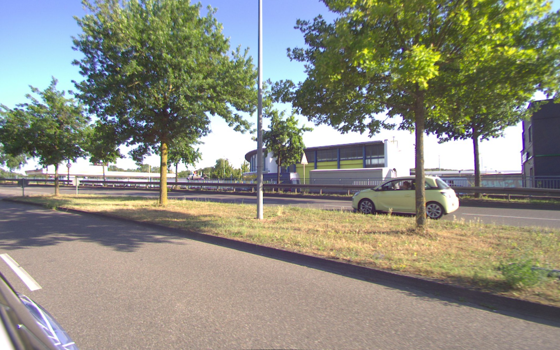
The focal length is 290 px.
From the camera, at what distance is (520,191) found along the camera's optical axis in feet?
42.4

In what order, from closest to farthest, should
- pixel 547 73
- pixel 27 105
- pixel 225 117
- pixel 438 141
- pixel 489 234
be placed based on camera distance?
pixel 547 73 < pixel 489 234 < pixel 225 117 < pixel 438 141 < pixel 27 105

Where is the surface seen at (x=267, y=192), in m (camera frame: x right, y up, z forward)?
(-0.73, -1.56, 25.79)

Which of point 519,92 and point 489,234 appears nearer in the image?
point 519,92

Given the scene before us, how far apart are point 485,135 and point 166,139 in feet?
49.9

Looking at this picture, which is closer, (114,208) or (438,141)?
(114,208)

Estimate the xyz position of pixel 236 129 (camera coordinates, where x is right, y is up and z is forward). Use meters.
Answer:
(-1.67, 1.84, 12.25)

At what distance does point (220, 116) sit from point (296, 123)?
8875 millimetres

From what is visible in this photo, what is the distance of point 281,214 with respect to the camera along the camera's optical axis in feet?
34.6

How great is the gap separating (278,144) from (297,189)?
3.35 m

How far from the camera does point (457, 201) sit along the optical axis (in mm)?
9168

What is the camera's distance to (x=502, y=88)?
6.33 m

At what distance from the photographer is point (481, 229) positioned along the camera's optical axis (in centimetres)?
690

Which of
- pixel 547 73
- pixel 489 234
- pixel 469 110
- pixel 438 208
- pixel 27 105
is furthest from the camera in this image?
pixel 27 105

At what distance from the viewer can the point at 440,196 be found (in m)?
9.49

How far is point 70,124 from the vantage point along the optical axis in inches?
809

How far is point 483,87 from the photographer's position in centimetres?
605

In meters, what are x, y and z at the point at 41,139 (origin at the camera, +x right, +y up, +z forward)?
(-16.89, 2.40, 21.03)

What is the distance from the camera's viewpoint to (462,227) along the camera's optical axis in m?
7.10

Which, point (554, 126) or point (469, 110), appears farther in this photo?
point (554, 126)

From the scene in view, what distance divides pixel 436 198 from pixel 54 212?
15685 mm

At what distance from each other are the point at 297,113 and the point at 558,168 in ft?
76.0

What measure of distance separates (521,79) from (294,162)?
1758 cm
